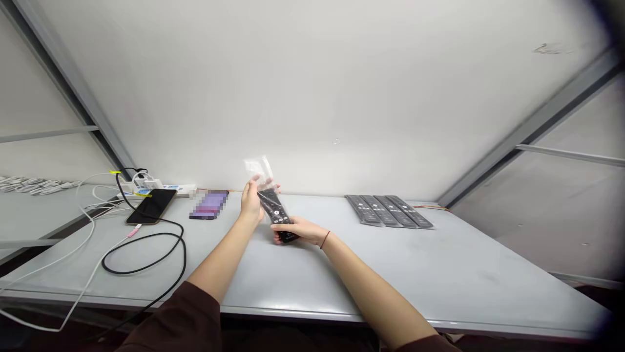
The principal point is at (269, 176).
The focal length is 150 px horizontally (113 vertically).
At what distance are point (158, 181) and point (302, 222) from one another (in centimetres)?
49.4

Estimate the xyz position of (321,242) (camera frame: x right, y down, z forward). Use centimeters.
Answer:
(10.8, 18.0, 31.9)

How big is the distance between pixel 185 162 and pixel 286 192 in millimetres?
436

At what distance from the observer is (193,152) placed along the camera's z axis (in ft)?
2.04

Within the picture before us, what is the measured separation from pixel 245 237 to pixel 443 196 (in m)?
0.74

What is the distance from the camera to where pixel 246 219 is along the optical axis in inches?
12.36

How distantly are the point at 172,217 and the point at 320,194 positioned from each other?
0.51 meters

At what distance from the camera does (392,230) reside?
44.0 cm

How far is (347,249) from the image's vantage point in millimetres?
298

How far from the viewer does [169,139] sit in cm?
63.0

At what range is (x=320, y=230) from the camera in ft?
1.07

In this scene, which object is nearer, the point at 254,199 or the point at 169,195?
the point at 254,199

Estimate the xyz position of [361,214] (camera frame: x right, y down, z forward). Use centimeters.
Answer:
(27.7, 15.0, 46.9)

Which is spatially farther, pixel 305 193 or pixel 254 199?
pixel 305 193

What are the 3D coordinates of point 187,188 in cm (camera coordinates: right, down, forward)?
(-29.9, 5.8, 56.0)

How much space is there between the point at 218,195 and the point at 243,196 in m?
0.22

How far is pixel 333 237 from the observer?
12.33 inches

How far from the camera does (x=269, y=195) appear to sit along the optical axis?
36.7cm

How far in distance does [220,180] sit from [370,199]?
565 millimetres

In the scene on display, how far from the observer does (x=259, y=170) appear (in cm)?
37.7
